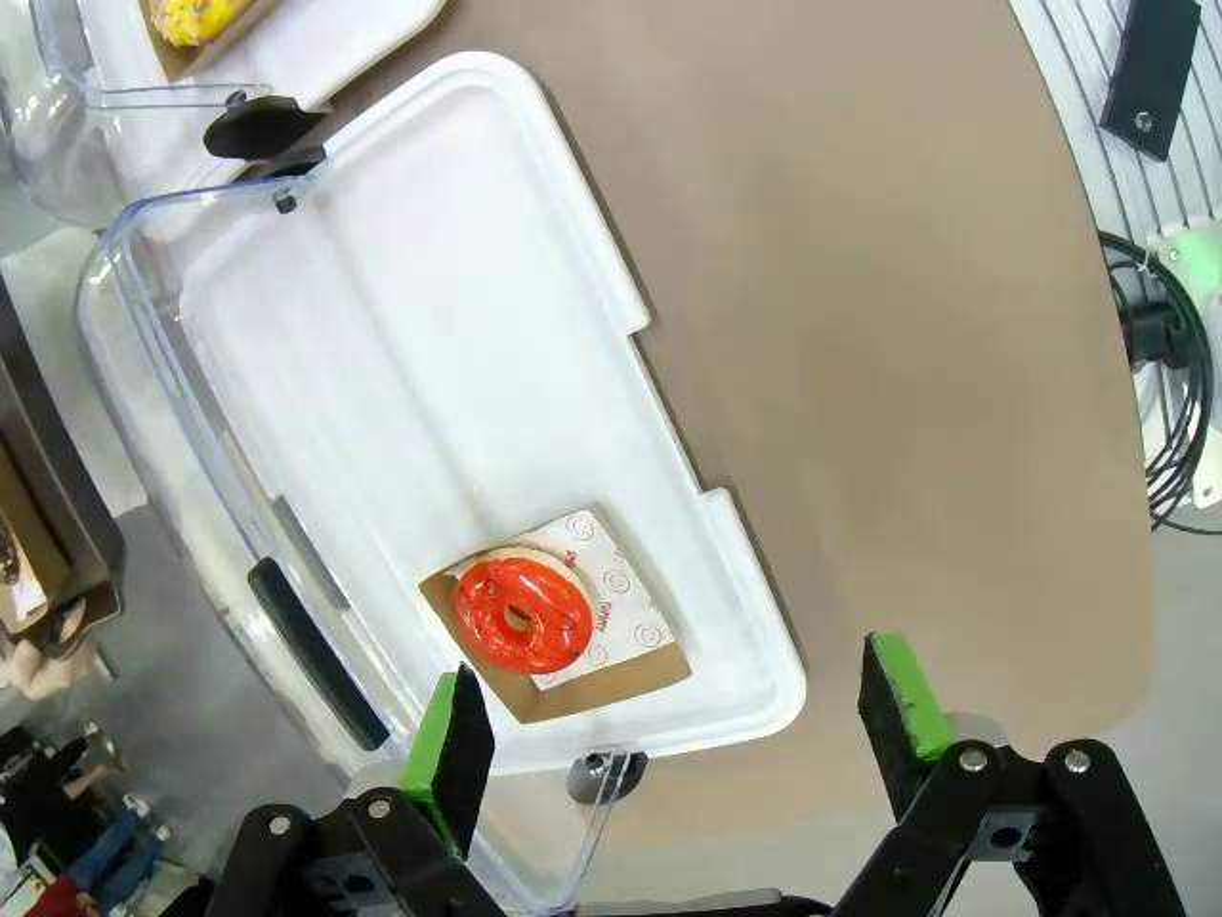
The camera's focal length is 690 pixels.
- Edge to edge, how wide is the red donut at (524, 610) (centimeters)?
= 9.0
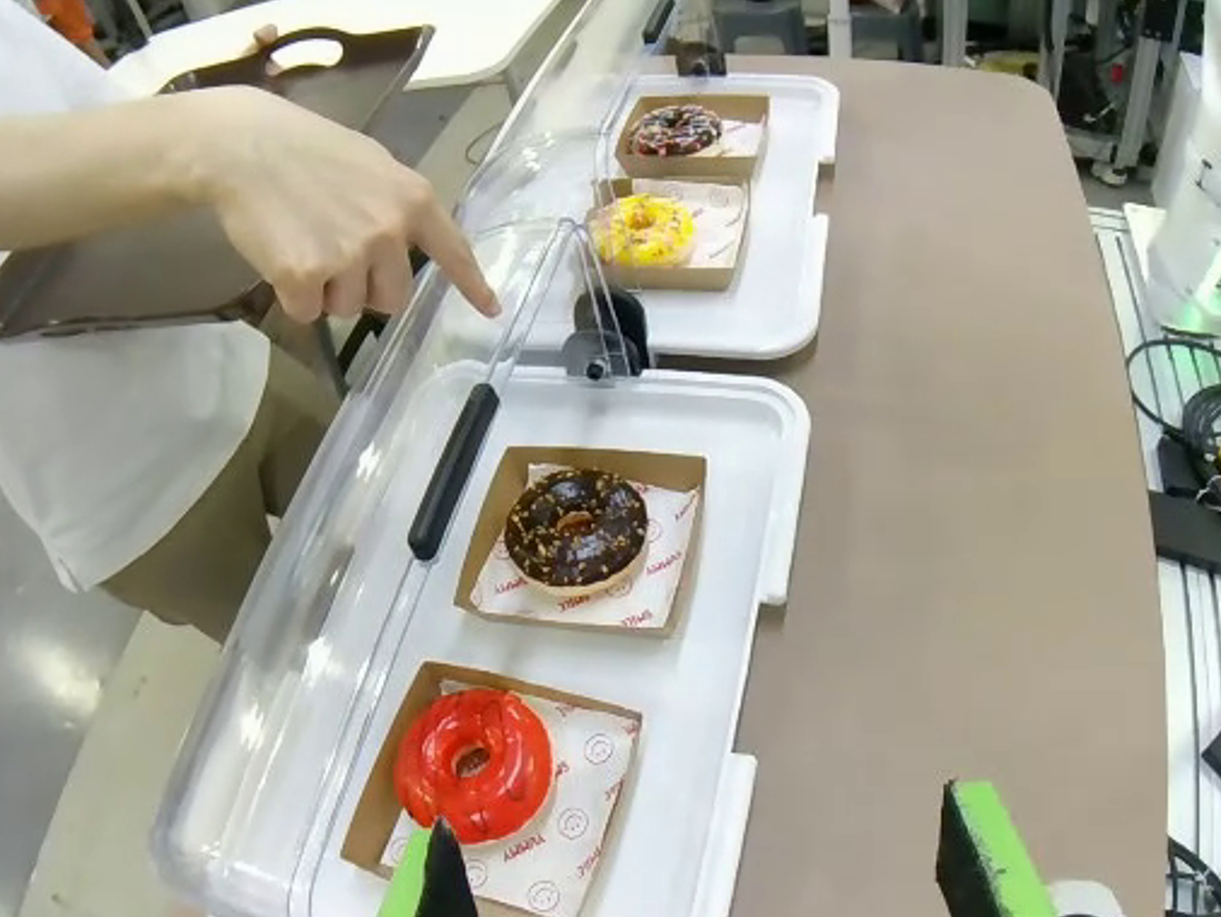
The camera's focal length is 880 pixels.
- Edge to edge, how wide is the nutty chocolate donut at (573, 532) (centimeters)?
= 9.0
